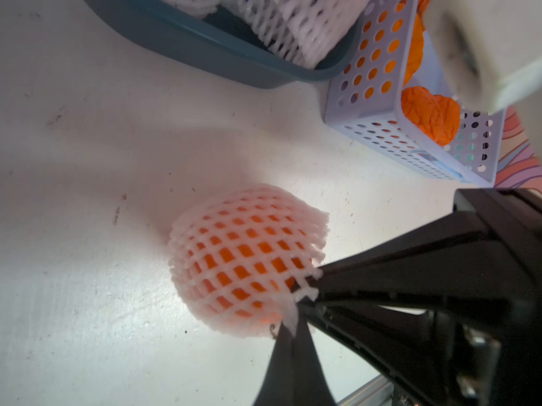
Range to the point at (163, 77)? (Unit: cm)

14.5

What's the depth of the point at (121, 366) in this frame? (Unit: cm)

15.3

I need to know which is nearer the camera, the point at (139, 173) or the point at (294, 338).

point at (294, 338)

